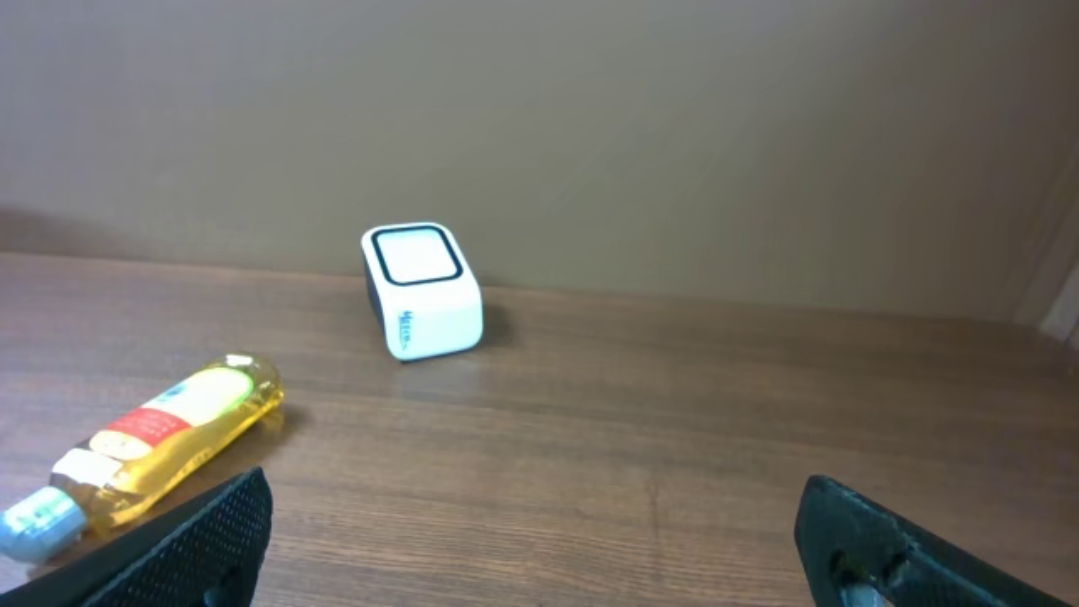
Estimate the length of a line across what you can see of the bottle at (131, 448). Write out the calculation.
Physical size ≈ 5.3 cm
Edges: (114, 421), (161, 495)
Apparent size = √((161 − 114)² + (495 − 421)²) = 88 px
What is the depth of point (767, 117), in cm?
52.9
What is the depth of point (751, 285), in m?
0.611
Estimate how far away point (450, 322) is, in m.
0.484
